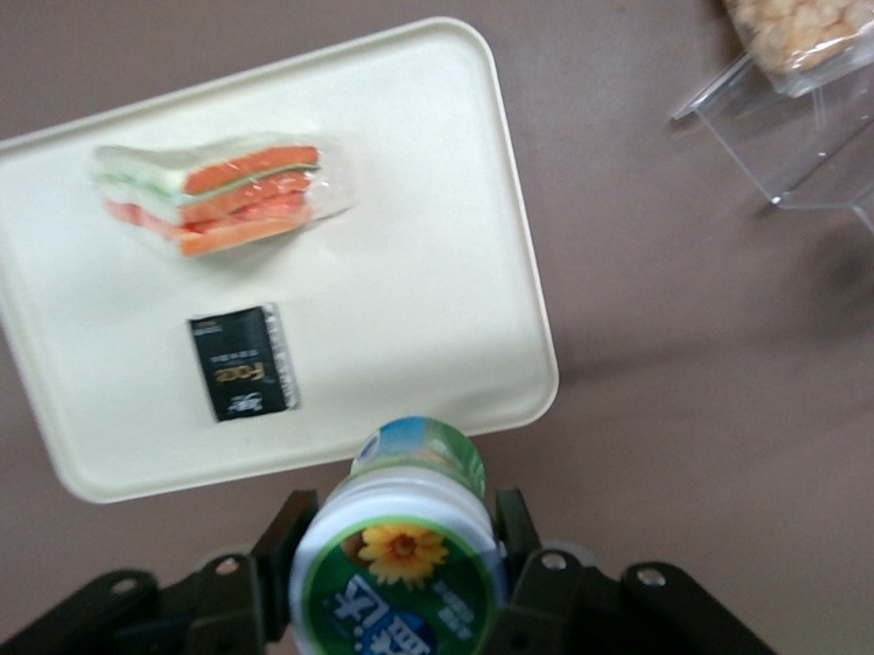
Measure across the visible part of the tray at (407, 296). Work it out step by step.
Actual size ≈ 27.3 cm
Edges: (224, 78), (305, 466)
Size in the image = √((305 − 224)² + (466 − 78)²) = 396 px
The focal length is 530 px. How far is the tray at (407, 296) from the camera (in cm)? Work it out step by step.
Depth = focal length × actual size ÷ size in the image = 530 × 27.3 ÷ 396 = 36.5 cm
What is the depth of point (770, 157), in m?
0.327
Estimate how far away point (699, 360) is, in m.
0.353
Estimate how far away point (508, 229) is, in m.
0.347
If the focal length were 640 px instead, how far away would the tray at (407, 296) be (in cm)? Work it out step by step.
Depth = focal length × actual size ÷ size in the image = 640 × 27.3 ÷ 396 = 44.1 cm
